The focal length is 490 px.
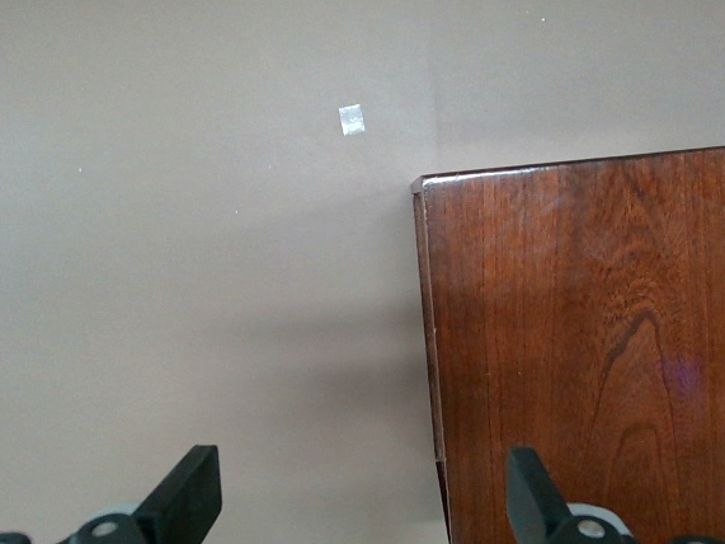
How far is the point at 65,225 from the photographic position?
58.4 cm

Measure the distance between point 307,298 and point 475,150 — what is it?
25.4cm

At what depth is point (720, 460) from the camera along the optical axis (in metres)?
0.368

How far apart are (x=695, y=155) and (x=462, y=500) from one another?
0.308 m

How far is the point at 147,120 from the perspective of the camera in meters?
0.562

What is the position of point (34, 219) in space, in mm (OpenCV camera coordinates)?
(-382, -61, 585)

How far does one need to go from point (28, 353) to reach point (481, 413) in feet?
1.820

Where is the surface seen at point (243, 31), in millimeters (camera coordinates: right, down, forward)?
(-129, -260, 543)

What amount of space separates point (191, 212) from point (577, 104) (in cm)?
44.9

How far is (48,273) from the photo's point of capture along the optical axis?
1.948 ft

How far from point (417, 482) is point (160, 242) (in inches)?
16.77

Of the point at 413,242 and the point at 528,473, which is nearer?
the point at 528,473

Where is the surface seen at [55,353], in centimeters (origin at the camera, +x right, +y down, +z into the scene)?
(-37.6, 10.1, 60.8)

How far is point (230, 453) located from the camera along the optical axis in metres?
0.613

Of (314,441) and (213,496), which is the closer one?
(213,496)

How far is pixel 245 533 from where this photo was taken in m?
0.628

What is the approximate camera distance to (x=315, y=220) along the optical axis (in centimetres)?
56.7

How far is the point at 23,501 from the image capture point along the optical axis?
638mm

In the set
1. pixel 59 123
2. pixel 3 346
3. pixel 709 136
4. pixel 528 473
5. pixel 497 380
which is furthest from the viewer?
pixel 3 346

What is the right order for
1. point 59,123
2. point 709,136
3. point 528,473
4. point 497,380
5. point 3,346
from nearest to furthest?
point 528,473, point 497,380, point 709,136, point 59,123, point 3,346

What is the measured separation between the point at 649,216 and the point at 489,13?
0.306m

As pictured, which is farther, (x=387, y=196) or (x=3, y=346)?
(x=3, y=346)

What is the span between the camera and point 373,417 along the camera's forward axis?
59.6cm
